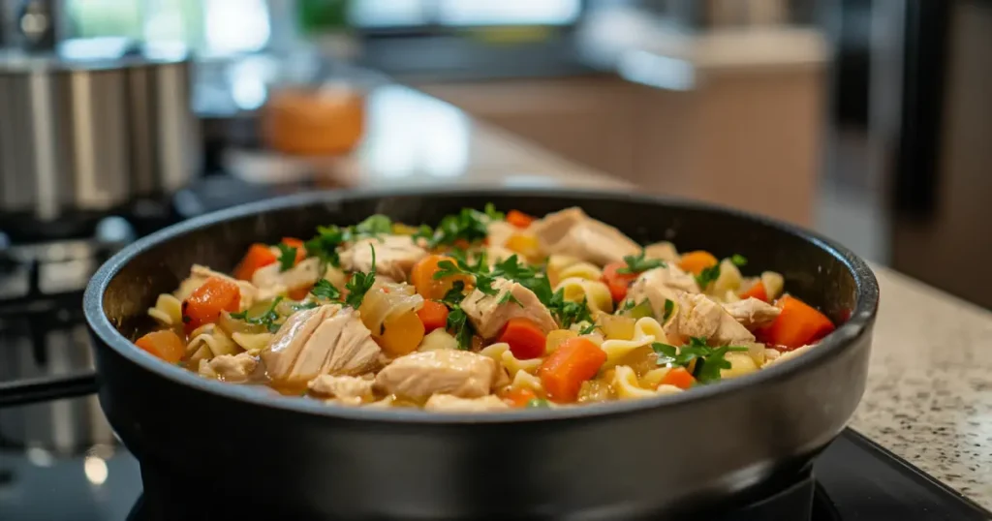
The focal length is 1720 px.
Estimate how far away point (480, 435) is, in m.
0.521
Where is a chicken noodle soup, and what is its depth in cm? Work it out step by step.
Pixel: (478, 316)
Endpoints: (155, 316), (824, 316)
Apparent size = 824 − 155 = 669 px
Actual size ≈ 26.7 cm
Depth = focal length × actual size ÷ apparent size = 1720 × 26.7 ÷ 669 = 68.6 cm
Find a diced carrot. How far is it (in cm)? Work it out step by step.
Pixel: (796, 324)
Endpoints: (760, 331), (829, 320)
Apparent size = √((829 − 760)² + (331 − 320)²) = 70 px
Actual size ≈ 2.8 cm
Depth = focal length × actual size ÷ apparent size = 1720 × 2.8 ÷ 70 = 68.8 cm
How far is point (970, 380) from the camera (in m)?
0.778
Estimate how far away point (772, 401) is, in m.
0.553
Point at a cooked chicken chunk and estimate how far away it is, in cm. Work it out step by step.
Pixel: (438, 374)
Endpoints: (375, 378), (495, 372)
Apparent size = √((495 − 375)² + (378 − 372)²) = 120 px
Actual size ≈ 4.3 cm
Depth = focal length × actual size ÷ apparent size = 1720 × 4.3 ÷ 120 = 61.6 cm
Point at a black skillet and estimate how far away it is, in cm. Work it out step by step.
Pixel: (478, 451)
Endpoints: (102, 398), (864, 380)
Apparent size = √((864 − 102)² + (398 − 380)²) = 762 px
Actual size ≈ 24.3 cm
Depth = focal length × actual size ÷ apparent size = 1720 × 24.3 ÷ 762 = 54.9 cm
